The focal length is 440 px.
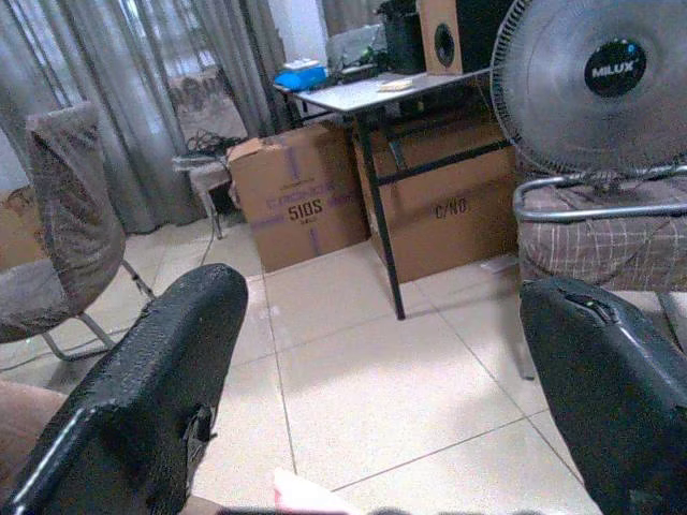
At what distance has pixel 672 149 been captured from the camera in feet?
2.793

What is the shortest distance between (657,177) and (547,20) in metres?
0.452

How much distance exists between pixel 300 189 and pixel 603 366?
1692 millimetres

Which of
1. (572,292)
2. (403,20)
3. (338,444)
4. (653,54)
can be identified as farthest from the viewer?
(403,20)

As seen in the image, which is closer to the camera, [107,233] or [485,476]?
[485,476]

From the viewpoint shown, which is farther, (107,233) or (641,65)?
(107,233)

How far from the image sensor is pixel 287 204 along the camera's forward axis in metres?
1.739

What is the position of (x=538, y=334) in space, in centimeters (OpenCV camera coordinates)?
(4.0, 1.6, 9.2)

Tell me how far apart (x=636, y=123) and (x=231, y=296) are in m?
0.958

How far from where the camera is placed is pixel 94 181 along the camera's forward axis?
1163 mm

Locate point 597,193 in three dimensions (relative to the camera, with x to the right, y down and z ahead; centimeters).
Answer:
(55.5, -14.1, 97.3)

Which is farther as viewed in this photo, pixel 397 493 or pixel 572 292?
pixel 397 493

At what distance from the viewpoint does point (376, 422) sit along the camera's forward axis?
1059 millimetres

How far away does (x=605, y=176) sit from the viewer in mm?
1032

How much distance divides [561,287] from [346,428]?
3.482 ft

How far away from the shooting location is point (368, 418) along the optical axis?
1.073 meters

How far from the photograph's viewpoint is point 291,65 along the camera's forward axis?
177.4 cm

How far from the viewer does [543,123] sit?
34.73 inches

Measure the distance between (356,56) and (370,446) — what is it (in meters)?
1.382

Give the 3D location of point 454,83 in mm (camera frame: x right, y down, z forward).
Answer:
(268, -436, 1097)

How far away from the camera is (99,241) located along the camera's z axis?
1.206 meters

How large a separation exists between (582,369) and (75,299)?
1.305 metres

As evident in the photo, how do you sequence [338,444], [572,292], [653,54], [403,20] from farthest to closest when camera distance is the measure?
[403,20]
[338,444]
[653,54]
[572,292]
